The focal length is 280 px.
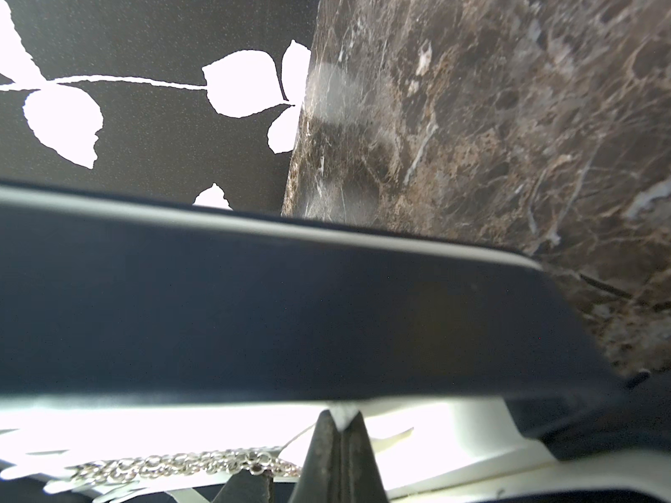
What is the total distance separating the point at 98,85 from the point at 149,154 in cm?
8.2

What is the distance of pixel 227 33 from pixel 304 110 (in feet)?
0.324

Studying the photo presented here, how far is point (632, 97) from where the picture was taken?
94mm

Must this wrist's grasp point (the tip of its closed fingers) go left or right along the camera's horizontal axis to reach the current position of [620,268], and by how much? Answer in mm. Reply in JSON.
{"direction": "right", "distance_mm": 102}

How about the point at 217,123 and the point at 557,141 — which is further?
the point at 217,123

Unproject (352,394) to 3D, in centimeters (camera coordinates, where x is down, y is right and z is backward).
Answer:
(2.9, 0.4, -5.9)

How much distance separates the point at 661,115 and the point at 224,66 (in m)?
0.343

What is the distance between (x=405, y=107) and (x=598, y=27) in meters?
0.100

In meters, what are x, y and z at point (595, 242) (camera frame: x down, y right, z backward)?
(-0.003, 0.099, -0.106)

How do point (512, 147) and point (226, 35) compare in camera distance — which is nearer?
point (512, 147)

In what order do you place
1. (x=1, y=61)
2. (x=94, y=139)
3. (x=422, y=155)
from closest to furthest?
(x=422, y=155)
(x=1, y=61)
(x=94, y=139)

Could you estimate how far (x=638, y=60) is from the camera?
0.092m

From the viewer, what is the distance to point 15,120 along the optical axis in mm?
279

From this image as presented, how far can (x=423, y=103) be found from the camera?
0.572 feet

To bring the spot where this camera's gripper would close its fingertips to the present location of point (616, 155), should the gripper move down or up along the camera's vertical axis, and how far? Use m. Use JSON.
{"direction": "up", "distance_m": 0.084}

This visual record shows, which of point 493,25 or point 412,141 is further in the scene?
point 412,141

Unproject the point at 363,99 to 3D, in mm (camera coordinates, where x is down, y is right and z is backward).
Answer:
(-114, 23, -228)

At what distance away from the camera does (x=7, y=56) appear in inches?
9.61

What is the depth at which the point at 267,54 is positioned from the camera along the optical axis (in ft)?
1.024

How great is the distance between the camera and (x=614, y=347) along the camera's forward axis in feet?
0.343

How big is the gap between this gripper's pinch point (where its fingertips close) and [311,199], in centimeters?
27.8

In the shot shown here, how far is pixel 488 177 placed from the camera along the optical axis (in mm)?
142

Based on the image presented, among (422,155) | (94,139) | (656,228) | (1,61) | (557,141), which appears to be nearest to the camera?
(656,228)

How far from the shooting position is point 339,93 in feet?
0.845

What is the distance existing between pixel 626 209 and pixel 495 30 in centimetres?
9.2

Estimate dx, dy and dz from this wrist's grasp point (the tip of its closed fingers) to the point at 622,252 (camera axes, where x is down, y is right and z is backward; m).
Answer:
(-0.053, 0.102, -0.006)

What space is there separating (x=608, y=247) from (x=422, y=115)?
0.379ft
